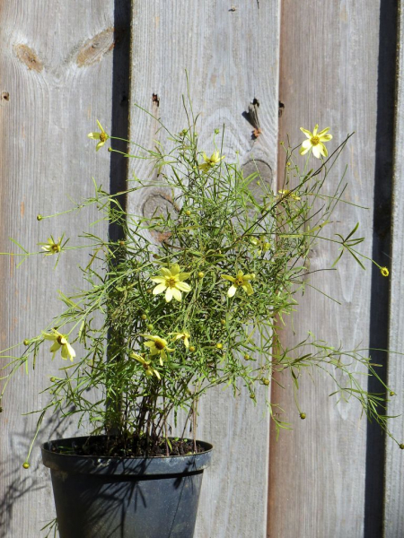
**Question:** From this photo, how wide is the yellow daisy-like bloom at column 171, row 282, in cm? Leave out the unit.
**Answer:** 4.0

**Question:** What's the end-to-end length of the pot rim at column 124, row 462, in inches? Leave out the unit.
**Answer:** 6.6

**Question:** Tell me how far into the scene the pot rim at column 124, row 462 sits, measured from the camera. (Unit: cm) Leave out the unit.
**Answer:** 112.1

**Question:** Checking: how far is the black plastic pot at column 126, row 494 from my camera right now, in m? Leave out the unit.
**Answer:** 1.130

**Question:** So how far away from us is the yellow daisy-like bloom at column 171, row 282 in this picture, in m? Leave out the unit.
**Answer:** 1.075

